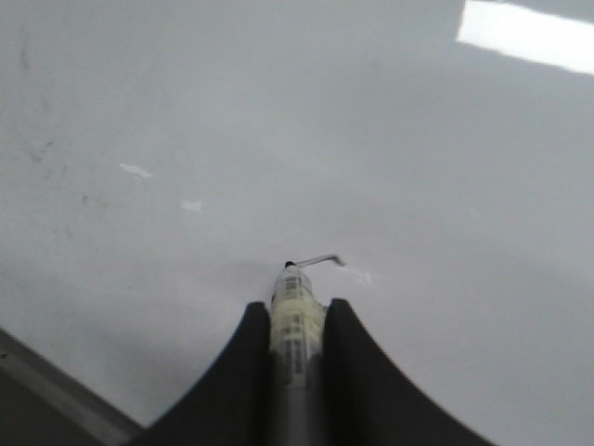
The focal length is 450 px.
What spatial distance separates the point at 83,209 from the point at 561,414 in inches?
9.29

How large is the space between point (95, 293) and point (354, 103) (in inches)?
6.38

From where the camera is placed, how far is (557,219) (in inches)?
6.98

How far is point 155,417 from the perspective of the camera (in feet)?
0.741

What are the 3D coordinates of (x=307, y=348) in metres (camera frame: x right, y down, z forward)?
(0.001, 0.028, 0.092)

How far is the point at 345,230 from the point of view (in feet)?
0.658

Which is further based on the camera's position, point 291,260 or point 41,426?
point 41,426

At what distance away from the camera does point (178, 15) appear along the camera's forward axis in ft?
0.739

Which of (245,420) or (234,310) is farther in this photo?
(234,310)

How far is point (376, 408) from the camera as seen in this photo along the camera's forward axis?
0.232ft

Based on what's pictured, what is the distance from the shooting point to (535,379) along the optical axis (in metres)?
0.178

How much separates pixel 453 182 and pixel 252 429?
14.6 cm

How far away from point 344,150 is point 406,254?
0.173ft

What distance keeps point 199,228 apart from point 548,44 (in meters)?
0.169

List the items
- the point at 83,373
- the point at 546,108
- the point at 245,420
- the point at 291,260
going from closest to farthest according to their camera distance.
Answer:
the point at 245,420 < the point at 546,108 < the point at 291,260 < the point at 83,373

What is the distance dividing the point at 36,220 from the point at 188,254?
0.093 m

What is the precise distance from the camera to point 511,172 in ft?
0.598

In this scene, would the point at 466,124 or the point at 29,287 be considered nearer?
the point at 466,124

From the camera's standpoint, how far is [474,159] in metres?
0.186

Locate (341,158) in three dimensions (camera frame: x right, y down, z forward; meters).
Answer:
(0.018, -0.024, 0.202)

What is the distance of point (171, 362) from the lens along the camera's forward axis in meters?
0.224

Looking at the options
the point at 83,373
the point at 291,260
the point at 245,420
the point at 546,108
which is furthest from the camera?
the point at 83,373

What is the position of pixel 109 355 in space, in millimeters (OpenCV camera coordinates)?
(-98, 73, 234)
